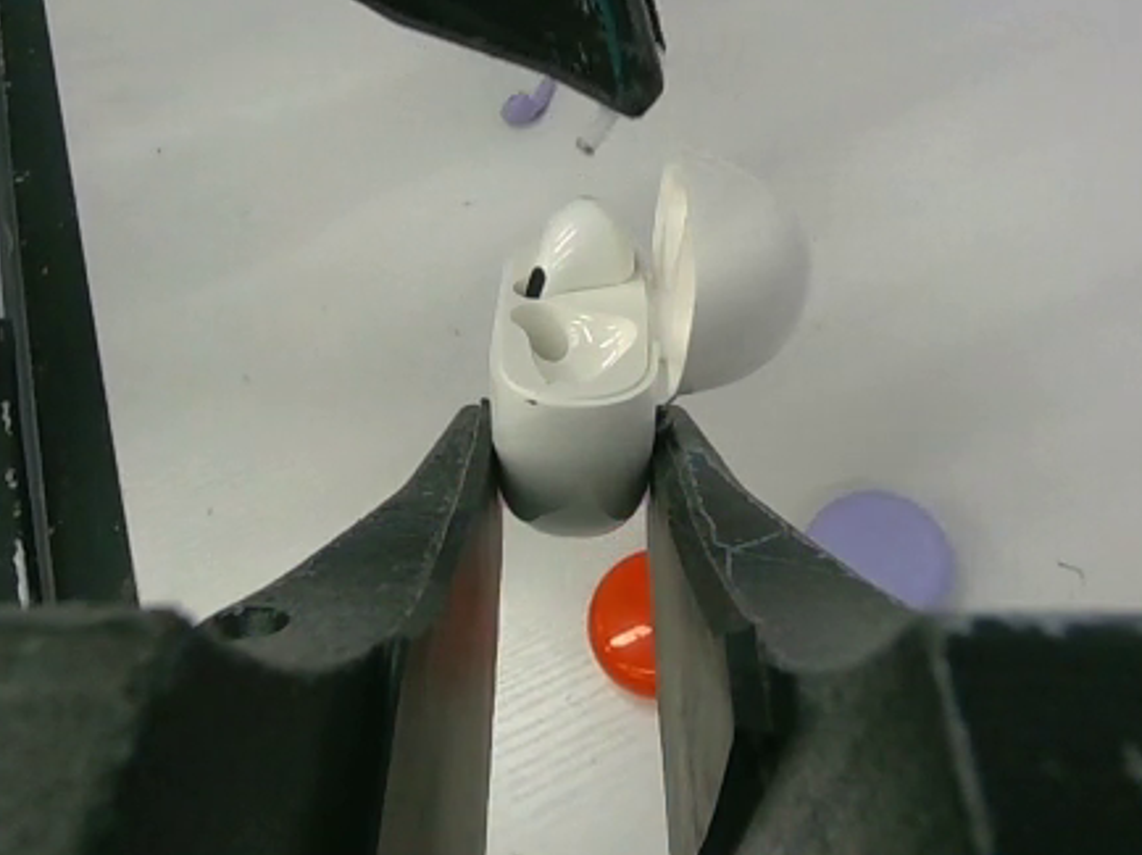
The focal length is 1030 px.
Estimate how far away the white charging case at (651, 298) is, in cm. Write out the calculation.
Actual span: about 4.6 cm
Edge pixels: (501, 465), (757, 182)
Span in the image = sqrt((757 - 501)^2 + (465 - 182)^2) = 382 px
Depth = focal length * actual span / span in the image = 1030 * 4.6 / 382 = 12.4 cm
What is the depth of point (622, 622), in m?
0.33
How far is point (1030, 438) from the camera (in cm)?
36.8
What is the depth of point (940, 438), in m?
0.37
